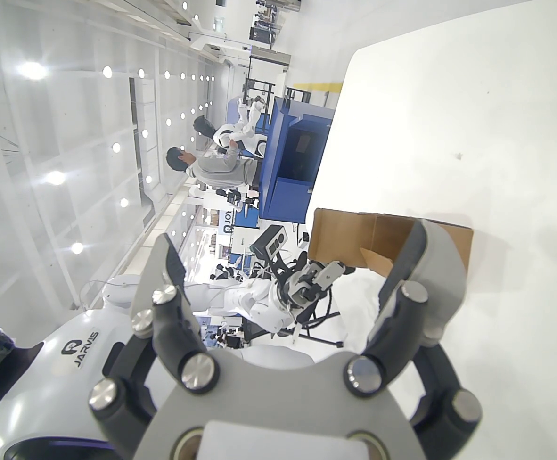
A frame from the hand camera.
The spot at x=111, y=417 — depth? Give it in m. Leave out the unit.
0.060
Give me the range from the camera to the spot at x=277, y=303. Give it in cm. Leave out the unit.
43.9
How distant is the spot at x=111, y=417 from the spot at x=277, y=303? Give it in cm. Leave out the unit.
39.2
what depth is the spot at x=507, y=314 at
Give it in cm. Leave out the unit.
21.7
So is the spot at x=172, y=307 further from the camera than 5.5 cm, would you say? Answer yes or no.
Yes
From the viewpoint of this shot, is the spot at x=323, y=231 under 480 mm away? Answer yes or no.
Yes
